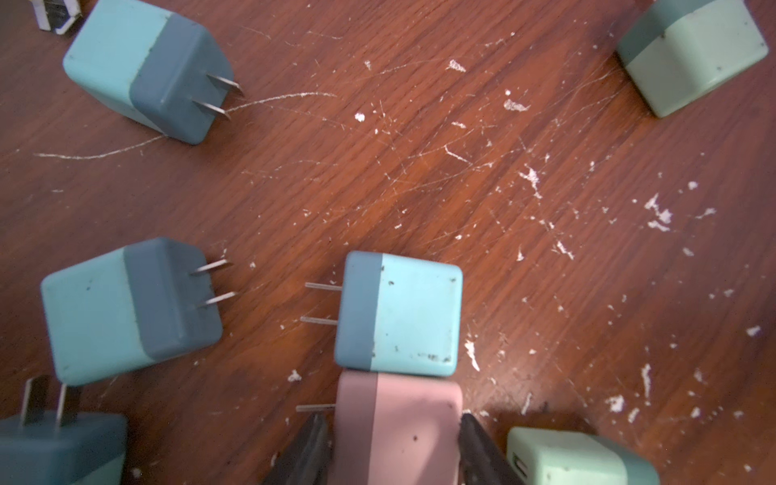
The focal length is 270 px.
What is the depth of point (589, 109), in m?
0.143
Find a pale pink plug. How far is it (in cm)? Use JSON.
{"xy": [395, 424], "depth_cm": 8.5}
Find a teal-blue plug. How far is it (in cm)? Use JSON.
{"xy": [399, 313], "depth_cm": 9.7}
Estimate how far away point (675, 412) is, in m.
0.126
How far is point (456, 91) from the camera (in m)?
0.139
